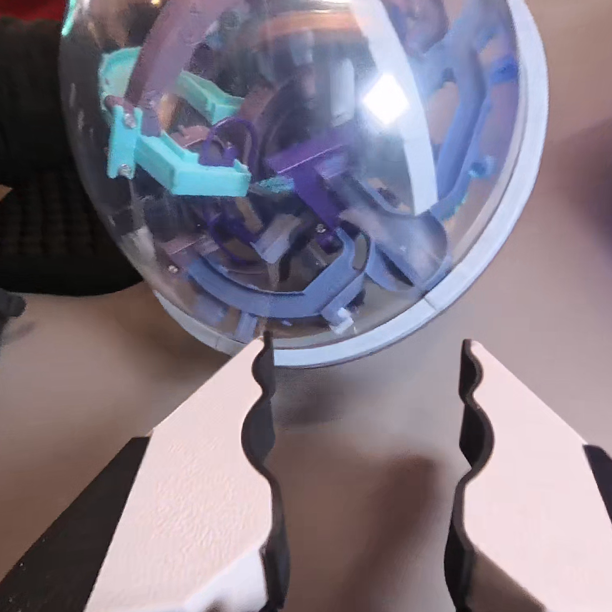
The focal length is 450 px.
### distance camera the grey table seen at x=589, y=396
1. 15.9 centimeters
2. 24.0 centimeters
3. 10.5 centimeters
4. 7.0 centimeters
1.

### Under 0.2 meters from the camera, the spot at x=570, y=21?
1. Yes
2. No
2.

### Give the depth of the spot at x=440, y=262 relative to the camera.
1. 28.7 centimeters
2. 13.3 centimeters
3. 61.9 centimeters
2.

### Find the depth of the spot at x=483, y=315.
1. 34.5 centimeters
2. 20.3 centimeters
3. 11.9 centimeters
2.

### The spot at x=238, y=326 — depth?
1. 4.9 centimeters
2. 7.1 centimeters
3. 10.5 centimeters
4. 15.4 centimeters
4.

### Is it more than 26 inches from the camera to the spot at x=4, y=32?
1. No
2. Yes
1.

